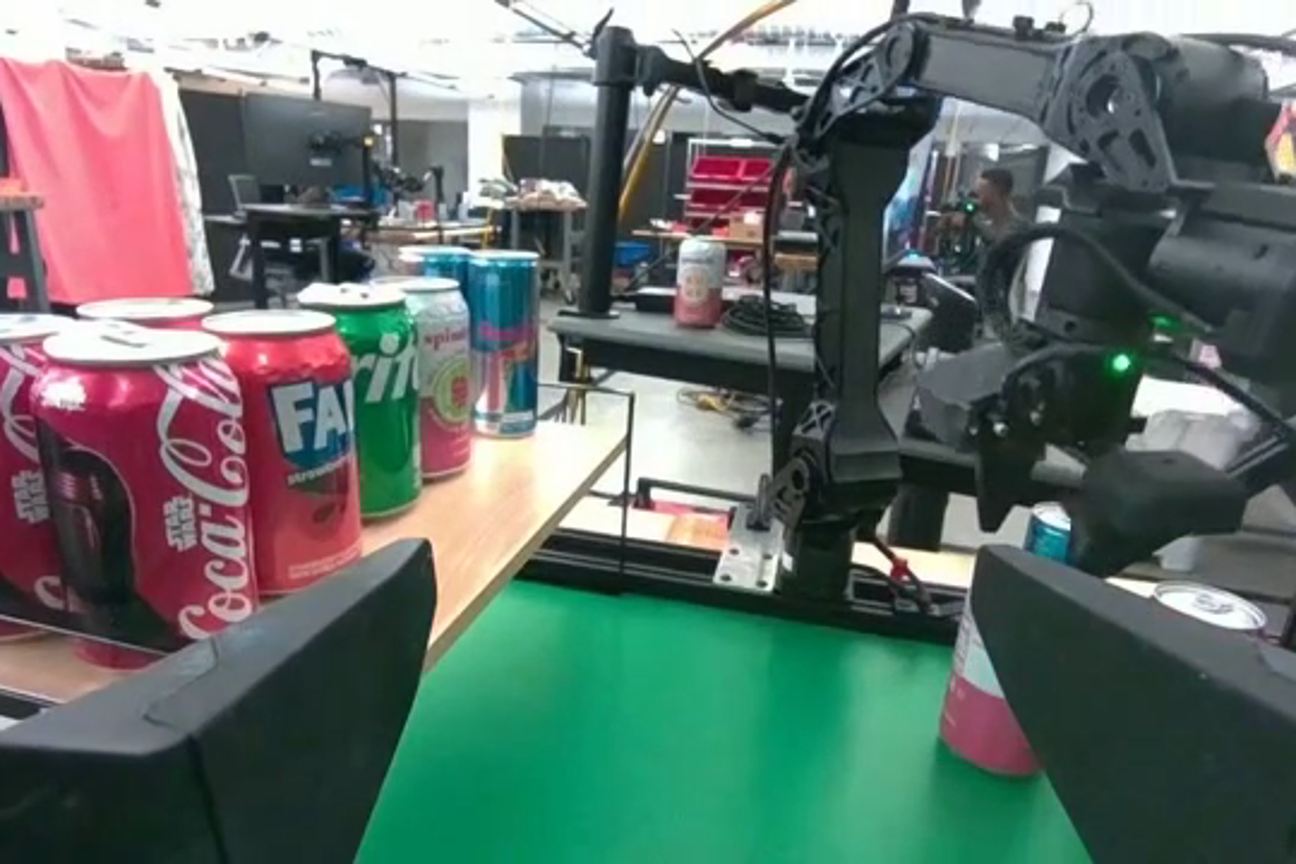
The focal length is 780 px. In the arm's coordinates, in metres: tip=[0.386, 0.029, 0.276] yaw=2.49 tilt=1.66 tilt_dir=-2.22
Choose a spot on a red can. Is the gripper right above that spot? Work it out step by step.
Red can: at (135, 394)
Where the gripper would land: below the image
Offset right in the image: about -0.176 m
Offset up in the image: about 0.150 m
Image right, in the arm's axes = (cos(yaw), sin(yaw)) = (cos(2.49), sin(2.49)) = (-0.795, 0.606)
Image up, in the arm's axes = (-sin(yaw), cos(yaw)) = (-0.606, -0.795)
Move = offset right * image right + offset up * image up = -0.176 * (-0.795, 0.606) + 0.150 * (-0.606, -0.795) = (0.049, -0.226) m
Goal = tip + move = (0.386, 0.029) + (0.049, -0.226) = (0.435, -0.197) m
Distance to move = sqrt(0.049^2 + (-0.226)^2) = 0.231 m
Lined up (within 0.02 m)? 0.231 >= 0.02, so no
